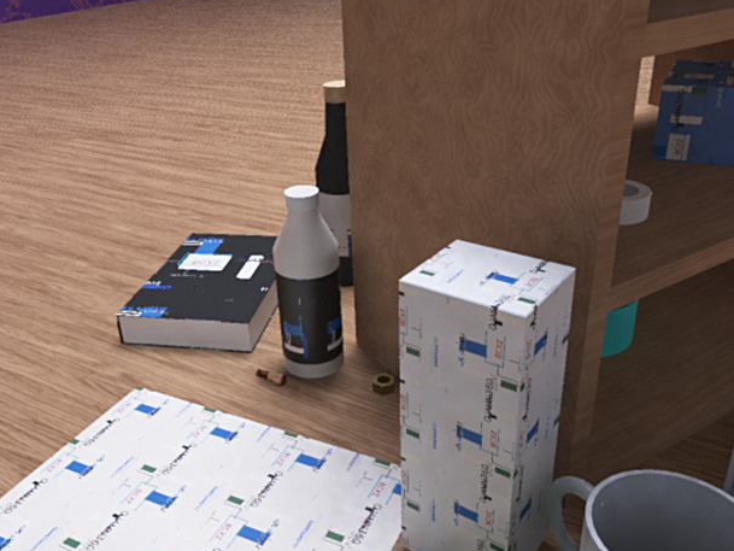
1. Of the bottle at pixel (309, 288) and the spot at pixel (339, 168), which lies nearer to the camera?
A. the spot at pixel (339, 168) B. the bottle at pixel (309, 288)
B
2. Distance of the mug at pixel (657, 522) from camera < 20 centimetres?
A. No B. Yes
A
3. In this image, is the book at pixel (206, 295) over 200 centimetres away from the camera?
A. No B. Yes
A
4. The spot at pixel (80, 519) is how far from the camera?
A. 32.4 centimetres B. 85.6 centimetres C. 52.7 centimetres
C
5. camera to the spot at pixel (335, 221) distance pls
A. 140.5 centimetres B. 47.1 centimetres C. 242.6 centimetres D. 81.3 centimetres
D
